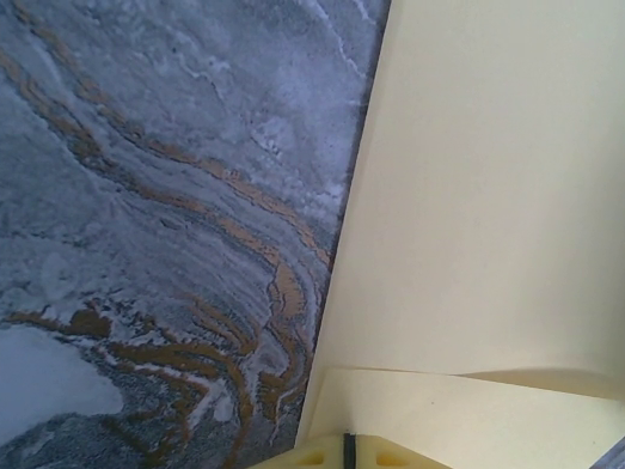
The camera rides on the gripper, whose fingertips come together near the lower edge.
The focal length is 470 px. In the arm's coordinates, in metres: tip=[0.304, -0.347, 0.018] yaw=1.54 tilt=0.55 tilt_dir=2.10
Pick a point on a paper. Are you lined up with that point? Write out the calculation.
Paper: at (525, 126)
Spot straight below the gripper: (342, 458)
Gap right in the picture ≈ 0.043 m
Gap up in the picture ≈ 0.067 m
Picture right, in the arm's axes = (cos(yaw), sin(yaw)) = (cos(1.54), sin(1.54)) = (0.031, 1.000)
Picture up, in the arm's axes = (-sin(yaw), cos(yaw)) = (-1.000, 0.031)
Move = gap right × picture right + gap up × picture up = 0.043 × (0.031, 1.000) + 0.067 × (-1.000, 0.031) = (-0.066, 0.045) m
Goal = tip + move = (0.304, -0.347) + (-0.066, 0.045) = (0.238, -0.302) m
Length of the move = √((-0.066)² + 0.045²) = 0.080 m
Lined up (within 0.02 m)? 0.080 ≥ 0.02, so no
